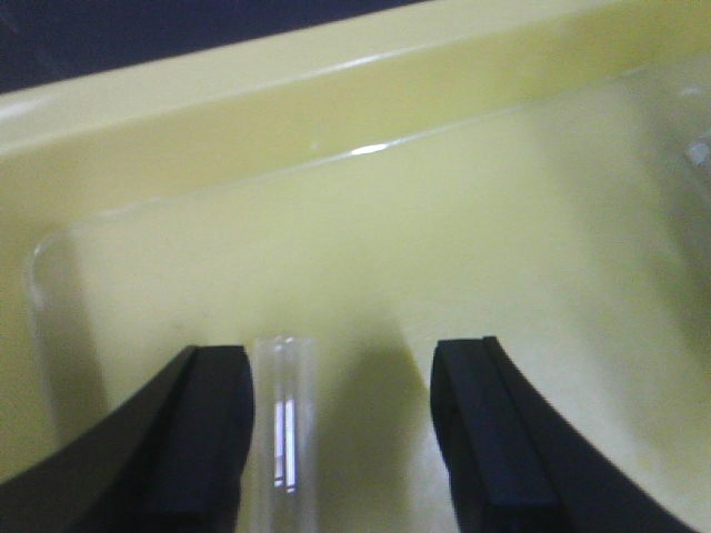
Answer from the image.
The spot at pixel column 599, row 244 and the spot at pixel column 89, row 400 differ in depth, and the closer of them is the spot at pixel column 89, row 400.
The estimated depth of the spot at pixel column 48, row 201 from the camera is 14.1 cm.
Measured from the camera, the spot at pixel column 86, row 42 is 17.1 cm away.
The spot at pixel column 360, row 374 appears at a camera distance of 14.9 cm.
